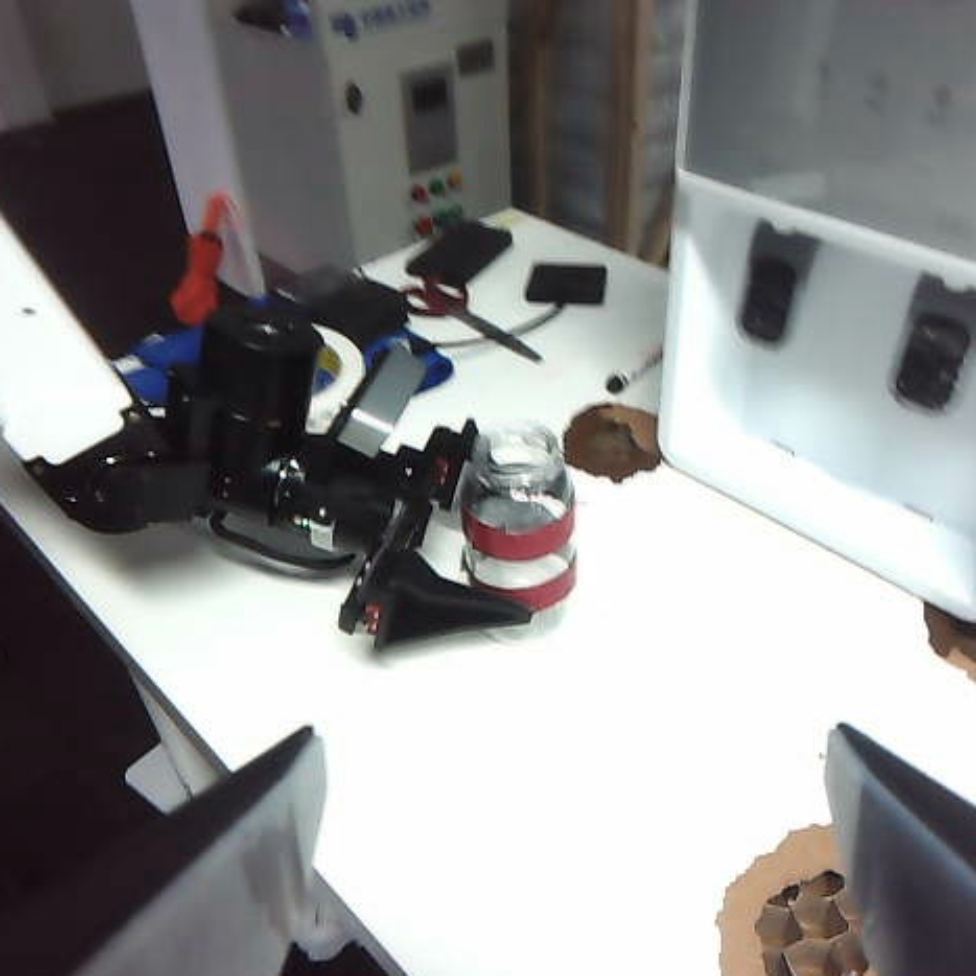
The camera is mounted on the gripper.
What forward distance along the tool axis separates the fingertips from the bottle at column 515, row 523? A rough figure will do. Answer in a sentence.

Moving straight along its axis, the tool tip reaches the level of the bottle at column 515, row 523 after 36 centimeters.

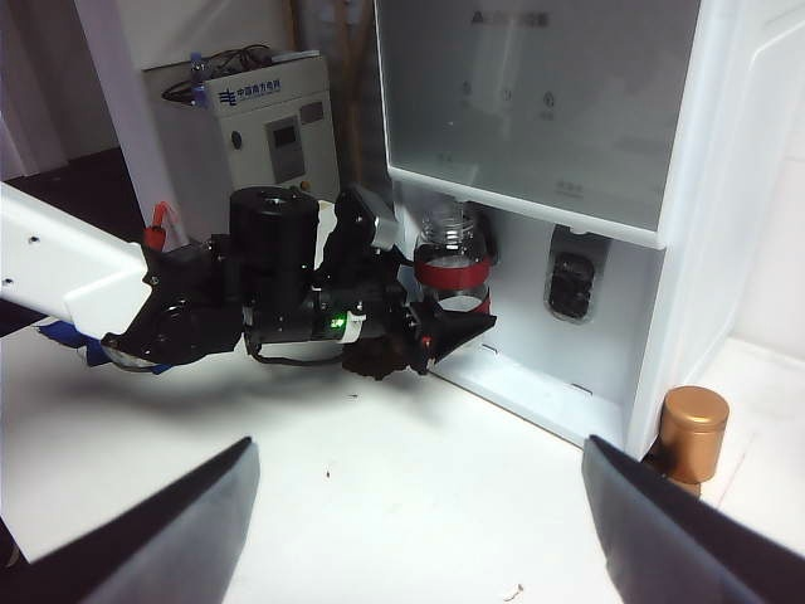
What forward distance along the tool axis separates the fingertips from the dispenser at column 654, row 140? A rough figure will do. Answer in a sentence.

Moving straight along its axis, the tool tip reaches the level of the dispenser at column 654, row 140 after 27 centimeters.

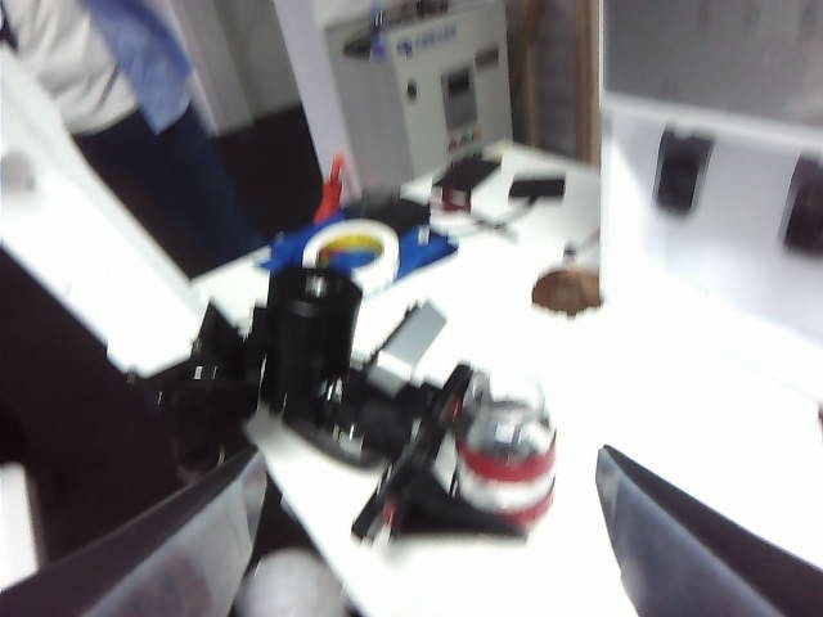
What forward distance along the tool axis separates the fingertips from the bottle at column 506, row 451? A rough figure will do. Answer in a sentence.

Moving straight along its axis, the tool tip reaches the level of the bottle at column 506, row 451 after 19 centimeters.

